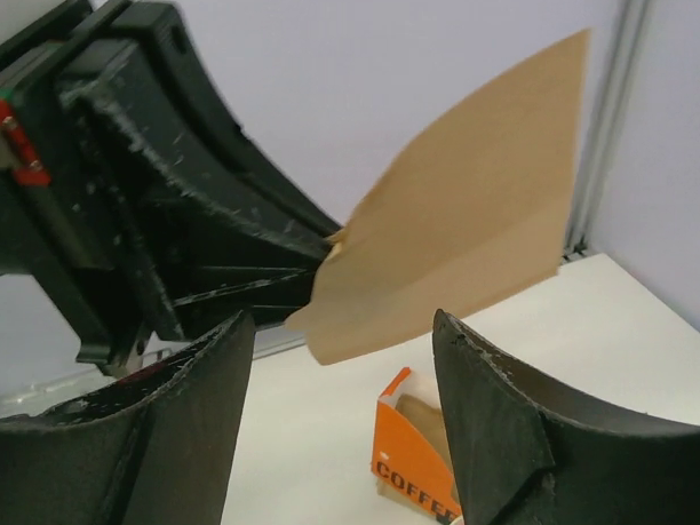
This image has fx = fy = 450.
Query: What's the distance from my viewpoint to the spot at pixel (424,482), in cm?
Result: 45 centimetres.
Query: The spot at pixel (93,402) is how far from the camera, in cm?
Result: It's about 8 centimetres away.
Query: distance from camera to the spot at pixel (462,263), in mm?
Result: 153 millimetres, roughly.
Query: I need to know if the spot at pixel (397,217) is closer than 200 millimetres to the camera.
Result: yes
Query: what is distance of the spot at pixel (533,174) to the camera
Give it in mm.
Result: 130 millimetres, roughly.
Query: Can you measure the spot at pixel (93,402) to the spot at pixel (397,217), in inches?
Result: ~4 inches
